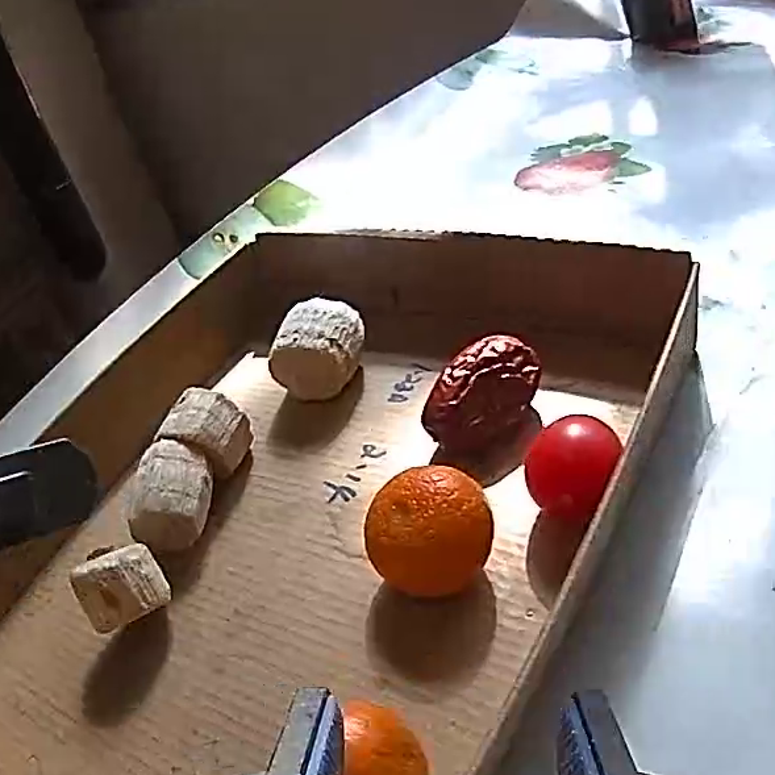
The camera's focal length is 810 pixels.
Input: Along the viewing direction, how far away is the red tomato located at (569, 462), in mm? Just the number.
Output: 222
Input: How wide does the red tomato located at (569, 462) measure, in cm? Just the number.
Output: 2.3
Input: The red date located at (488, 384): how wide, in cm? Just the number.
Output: 2.9
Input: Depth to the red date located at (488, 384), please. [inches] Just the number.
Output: 10.1
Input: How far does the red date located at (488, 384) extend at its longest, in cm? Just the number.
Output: 4.3
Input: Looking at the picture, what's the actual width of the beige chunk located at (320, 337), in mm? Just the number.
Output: 32
